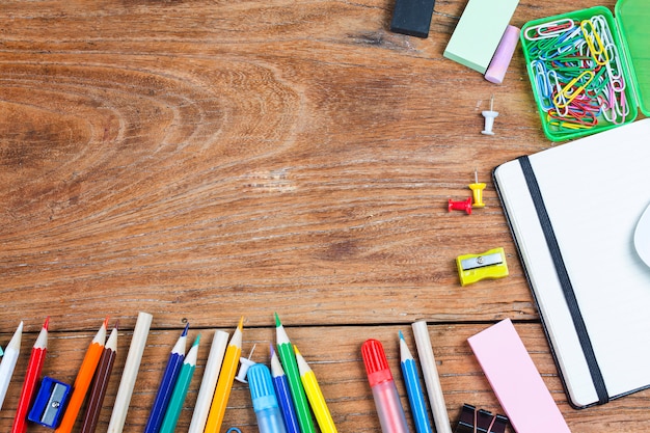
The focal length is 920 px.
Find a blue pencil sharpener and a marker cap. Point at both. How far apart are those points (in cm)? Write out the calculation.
Blue pencil sharpener: at (49, 403), depth ~ 47.4 cm
Marker cap: at (375, 362), depth ~ 47.5 cm
Gap across the image ~ 16.9 cm
Depth gap = 47.5 - 47.4 = 0.1 cm
Straight-line distance = sqrt(gap across the image**2 + depth gap**2) = sqrt(16.9**2 + 0.1**2) = 16.9 cm
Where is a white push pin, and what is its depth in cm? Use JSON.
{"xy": [245, 367], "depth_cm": 48.2}
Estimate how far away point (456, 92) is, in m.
0.508
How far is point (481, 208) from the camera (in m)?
0.497
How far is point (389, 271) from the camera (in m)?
0.493
